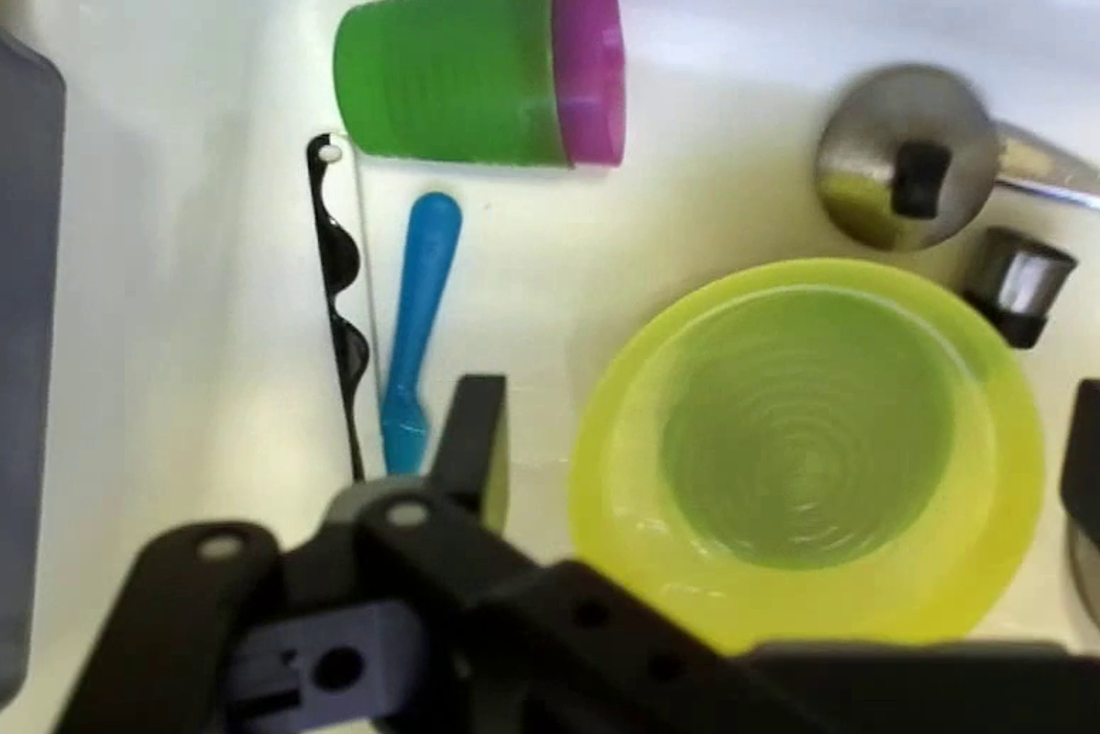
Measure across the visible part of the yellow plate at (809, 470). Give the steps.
Physical size ≈ 17.5 cm
Opposite edges: (572, 466), (1039, 441)
Size in pixels = √((1039 - 572)² + (466 - 441)²) = 468 px
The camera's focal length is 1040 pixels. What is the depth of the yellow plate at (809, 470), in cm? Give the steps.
Depth = focal length · physical size / size in pixels = 1040 · 17.5 / 468 = 38.9 cm
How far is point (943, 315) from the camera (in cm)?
37.6
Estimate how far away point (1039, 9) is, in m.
0.409
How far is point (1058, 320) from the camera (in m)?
0.454
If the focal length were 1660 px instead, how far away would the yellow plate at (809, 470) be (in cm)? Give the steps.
Depth = focal length · physical size / size in pixels = 1660 · 17.5 / 468 = 62.1 cm
